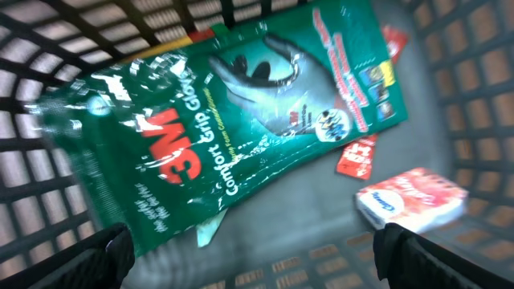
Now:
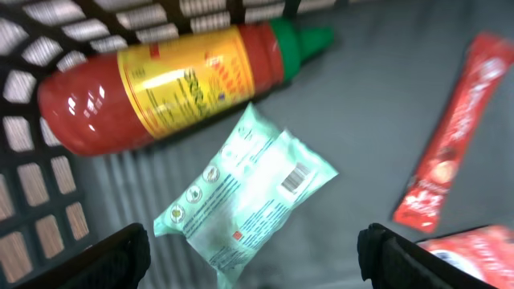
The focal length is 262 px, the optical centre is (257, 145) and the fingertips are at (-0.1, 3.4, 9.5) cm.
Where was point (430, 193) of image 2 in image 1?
[361, 144]
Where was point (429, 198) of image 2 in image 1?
[360, 149]
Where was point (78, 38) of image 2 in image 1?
[71, 51]
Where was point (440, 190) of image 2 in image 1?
[368, 142]
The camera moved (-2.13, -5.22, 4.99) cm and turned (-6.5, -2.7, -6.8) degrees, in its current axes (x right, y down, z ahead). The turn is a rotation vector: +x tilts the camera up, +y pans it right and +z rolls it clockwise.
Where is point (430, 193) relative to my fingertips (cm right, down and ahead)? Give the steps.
Same point in image 1: (361, 144)
Lens distortion: small
Corrected for the turn = (361, 144) rotated by (6.5, 2.7, 6.8) degrees = (377, 127)
Disparity in y = 127 - 193 = -66 px
Pixels from centre = 127 - 145 = -18 px
Depth = (focal length * move down - pixels from centre * move ahead) / disparity = (262 * (-5.22) - (-18) * 4.99) / (-66) = (-1367.64 - (-89.82)) / (-66) = -1277.82 / (-66) = 19.4 cm
Right of the camera ~ 13.0 cm
Down from the camera ~ 3.6 cm
From the fingertips = (right, down, depth) - fingertips = (13.0, 3.6, 19.4) - (-0.1, 3.4, 9.5) = (13.1, 0.2, 9.9) cm
Between the fingers? no
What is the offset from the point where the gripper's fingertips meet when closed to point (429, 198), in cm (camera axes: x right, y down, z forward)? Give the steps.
Same point in image 1: (360, 149)
Lens distortion: small
Corrected for the turn = (360, 149) rotated by (6.5, 2.7, 6.8) degrees = (375, 132)
Disparity in y = 132 - 198 = -66 px
Pixels from centre = 132 - 145 = -13 px
Depth = (focal length * move down - pixels from centre * move ahead) / disparity = (262 * (-5.22) - (-13) * 4.99) / (-66) = (-1367.64 - (-64.87)) / (-66) = -1302.77 / (-66) = 19.7 cm
Right of the camera = (x - centre x) * depth / focal length = (429 - 257) * 19.7 / 262 = 12.9 cm
Down from the camera = (y - centre y) * depth / focal length = (198 - 145) * 19.7 / 262 = 4.0 cm
From the fingertips = (right, down, depth) - fingertips = (12.9, 4.0, 19.7) - (-0.1, 3.4, 9.5) = (13.0, 0.6, 10.2) cm
Between the fingers? no
